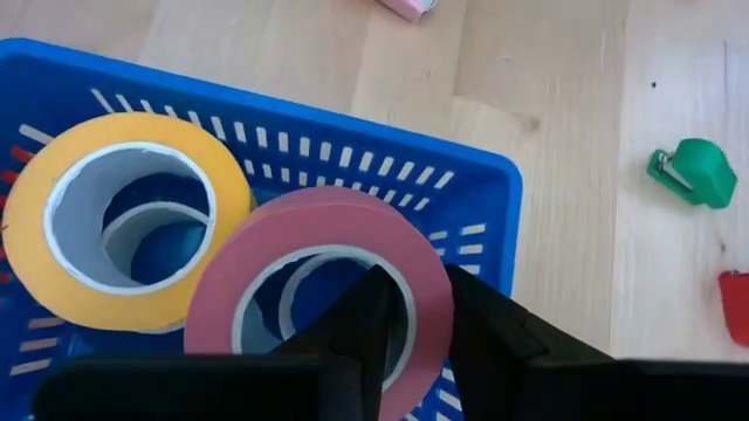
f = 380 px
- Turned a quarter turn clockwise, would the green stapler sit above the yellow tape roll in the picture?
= no
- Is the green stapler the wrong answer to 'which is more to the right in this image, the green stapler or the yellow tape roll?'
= no
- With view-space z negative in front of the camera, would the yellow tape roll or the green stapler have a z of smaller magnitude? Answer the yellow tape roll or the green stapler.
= the yellow tape roll
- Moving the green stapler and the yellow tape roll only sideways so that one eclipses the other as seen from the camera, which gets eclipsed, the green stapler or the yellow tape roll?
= the green stapler
